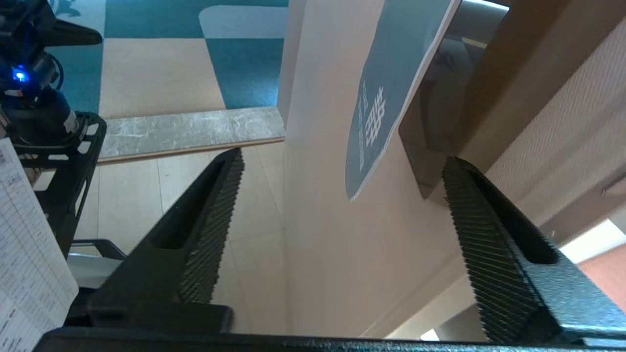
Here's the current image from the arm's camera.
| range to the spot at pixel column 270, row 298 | 0.979 m |
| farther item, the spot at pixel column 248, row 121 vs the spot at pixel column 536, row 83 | The spot at pixel column 248, row 121 |
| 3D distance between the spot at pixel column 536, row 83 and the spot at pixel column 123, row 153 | 1.390 m |
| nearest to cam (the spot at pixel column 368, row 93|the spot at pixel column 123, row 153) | The spot at pixel column 368, row 93 |
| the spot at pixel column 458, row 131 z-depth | 0.172 m |
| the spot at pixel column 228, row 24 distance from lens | 2.100 m |
